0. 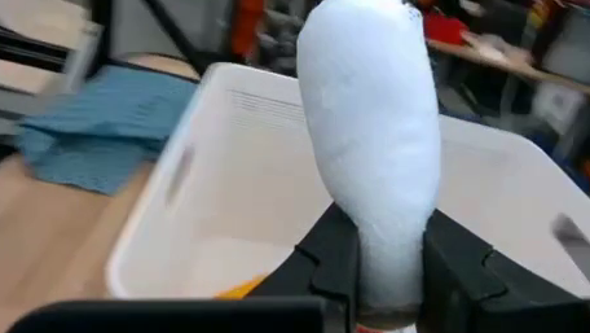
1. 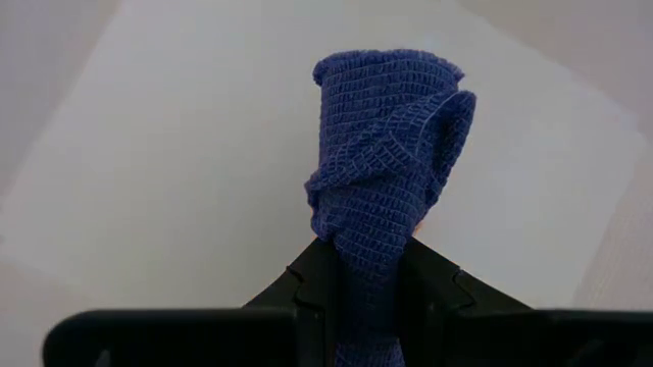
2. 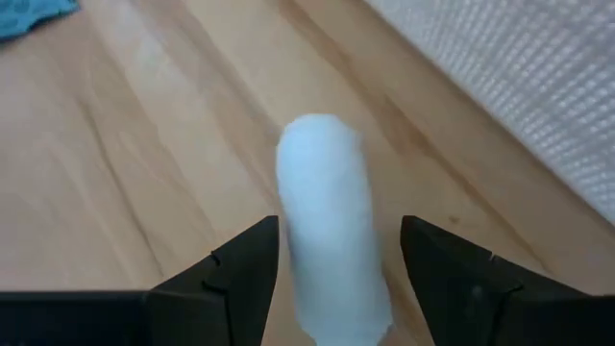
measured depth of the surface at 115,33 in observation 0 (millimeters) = 728
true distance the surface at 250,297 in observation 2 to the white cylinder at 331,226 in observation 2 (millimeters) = 45
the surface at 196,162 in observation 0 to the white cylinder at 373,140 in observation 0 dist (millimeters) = 295
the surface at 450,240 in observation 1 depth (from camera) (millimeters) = 209
